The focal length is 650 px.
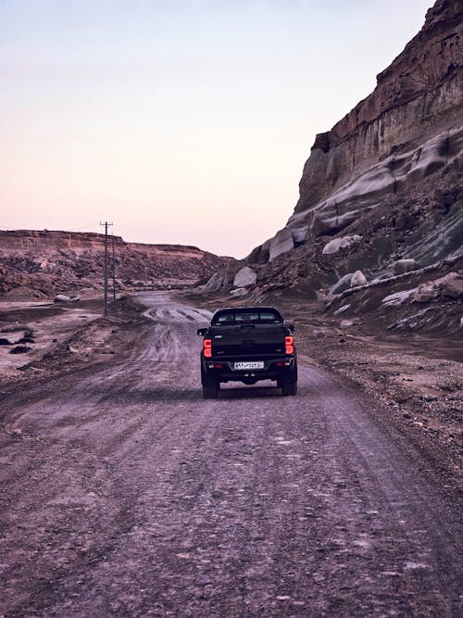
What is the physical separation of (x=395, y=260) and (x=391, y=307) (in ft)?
43.3

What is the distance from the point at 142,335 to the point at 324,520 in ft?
102

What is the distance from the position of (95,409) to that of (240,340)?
11.0ft

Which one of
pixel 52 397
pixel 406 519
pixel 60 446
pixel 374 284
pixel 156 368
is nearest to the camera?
pixel 406 519

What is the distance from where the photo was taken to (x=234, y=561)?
16.4 feet

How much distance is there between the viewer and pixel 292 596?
439 cm

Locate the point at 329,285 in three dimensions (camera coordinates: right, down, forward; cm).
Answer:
(824, -195, 5494)

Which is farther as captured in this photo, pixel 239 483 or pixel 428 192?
pixel 428 192

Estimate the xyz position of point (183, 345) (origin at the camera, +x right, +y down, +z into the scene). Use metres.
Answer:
(-2.20, 1.67, 30.08)

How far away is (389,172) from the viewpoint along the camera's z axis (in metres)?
62.5

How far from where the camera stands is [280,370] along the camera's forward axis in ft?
45.9

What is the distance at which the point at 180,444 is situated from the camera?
371 inches

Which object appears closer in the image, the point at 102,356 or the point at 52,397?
the point at 52,397

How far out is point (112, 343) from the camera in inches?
1287

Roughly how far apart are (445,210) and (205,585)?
46.4 metres

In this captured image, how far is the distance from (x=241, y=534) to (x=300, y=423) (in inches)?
208

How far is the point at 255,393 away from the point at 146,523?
938cm

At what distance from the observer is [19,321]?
52.1 meters

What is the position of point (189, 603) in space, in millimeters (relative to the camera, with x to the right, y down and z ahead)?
(-279, 1949, 4312)

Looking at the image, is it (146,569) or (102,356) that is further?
(102,356)

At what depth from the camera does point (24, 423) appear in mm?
11336

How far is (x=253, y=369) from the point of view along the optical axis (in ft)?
45.9

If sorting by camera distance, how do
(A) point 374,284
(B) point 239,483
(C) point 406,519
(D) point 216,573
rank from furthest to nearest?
1. (A) point 374,284
2. (B) point 239,483
3. (C) point 406,519
4. (D) point 216,573
